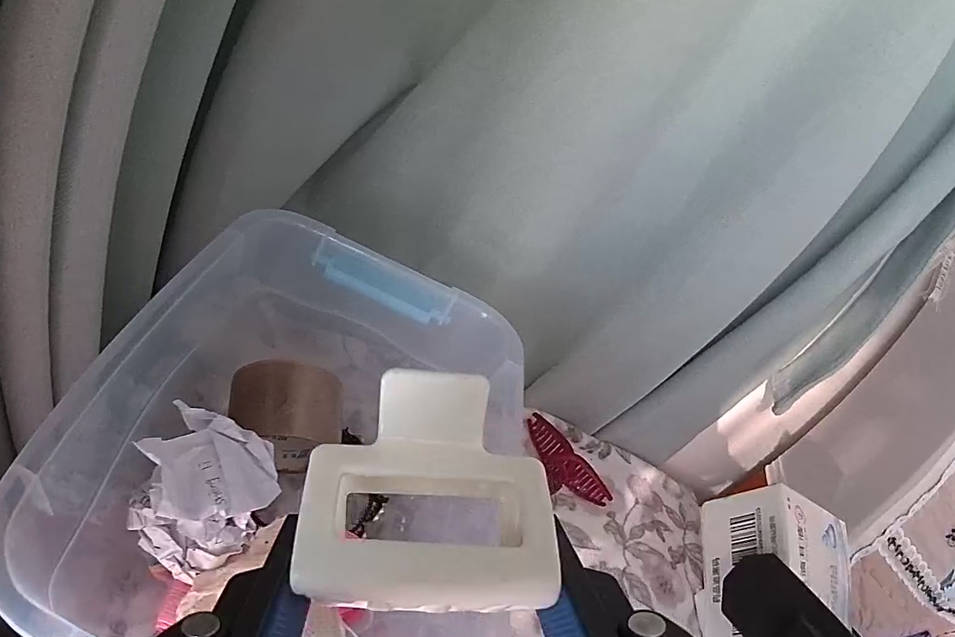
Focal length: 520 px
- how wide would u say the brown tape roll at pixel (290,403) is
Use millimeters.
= 81
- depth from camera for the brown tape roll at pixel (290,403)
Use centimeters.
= 34.4
